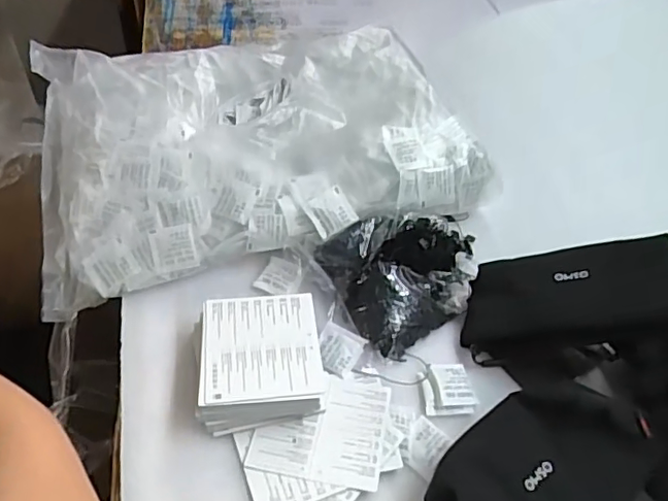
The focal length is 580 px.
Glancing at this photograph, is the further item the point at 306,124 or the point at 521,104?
the point at 521,104

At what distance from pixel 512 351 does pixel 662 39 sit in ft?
2.61

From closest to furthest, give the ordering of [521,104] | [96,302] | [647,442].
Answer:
[647,442]
[96,302]
[521,104]

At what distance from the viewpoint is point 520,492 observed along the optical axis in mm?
408

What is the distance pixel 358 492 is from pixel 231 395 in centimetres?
11.6

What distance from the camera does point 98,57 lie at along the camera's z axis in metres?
0.70

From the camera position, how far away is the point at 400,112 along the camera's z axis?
2.142 feet

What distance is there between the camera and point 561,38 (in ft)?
3.26

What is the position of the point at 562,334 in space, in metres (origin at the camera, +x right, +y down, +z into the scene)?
(0.188, 0.069, 0.478)

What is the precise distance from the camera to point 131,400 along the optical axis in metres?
0.47

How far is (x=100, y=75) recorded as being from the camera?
0.66 meters

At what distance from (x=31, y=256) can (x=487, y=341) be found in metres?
0.75

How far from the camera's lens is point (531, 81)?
3.452ft

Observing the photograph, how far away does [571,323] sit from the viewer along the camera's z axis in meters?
0.48

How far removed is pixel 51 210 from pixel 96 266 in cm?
13.0

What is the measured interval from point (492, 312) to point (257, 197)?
0.24 metres

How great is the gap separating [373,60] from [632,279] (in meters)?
0.43

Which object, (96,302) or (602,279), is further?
(96,302)

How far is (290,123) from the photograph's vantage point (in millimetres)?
620

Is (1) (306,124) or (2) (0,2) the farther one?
(2) (0,2)

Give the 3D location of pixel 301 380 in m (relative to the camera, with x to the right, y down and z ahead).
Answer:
(-0.025, 0.100, 0.446)

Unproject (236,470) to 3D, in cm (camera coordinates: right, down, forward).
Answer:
(-7.3, 16.4, 43.2)

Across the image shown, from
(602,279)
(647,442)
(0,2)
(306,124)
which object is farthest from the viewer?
(0,2)
